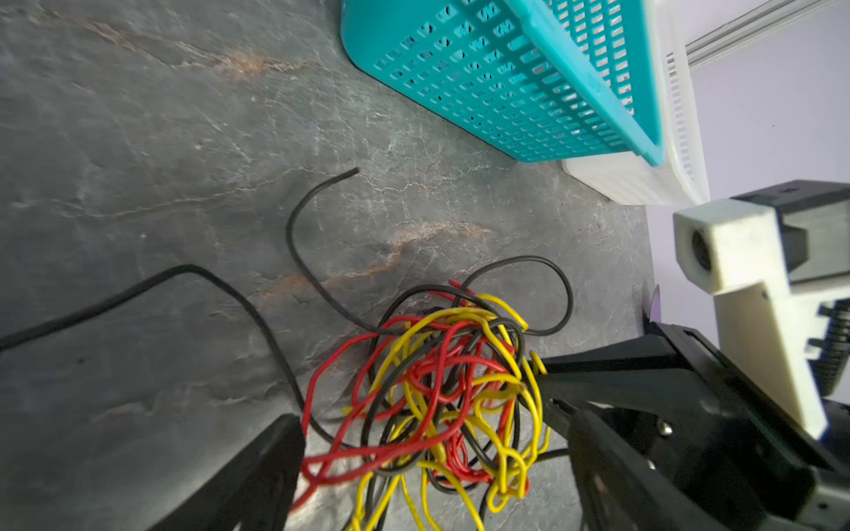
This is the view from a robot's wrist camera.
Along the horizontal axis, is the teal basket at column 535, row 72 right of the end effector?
Yes.
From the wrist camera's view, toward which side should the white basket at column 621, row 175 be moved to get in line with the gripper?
left
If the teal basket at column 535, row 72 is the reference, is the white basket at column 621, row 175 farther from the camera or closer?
farther
